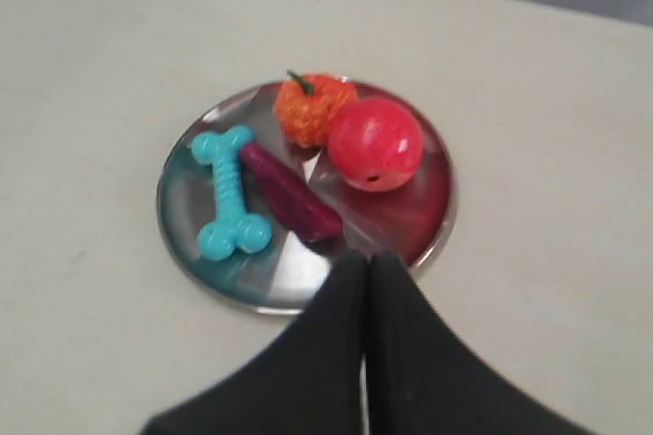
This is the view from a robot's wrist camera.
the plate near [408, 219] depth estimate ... 47.1 centimetres.
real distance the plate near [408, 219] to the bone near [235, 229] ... 14.4 centimetres.
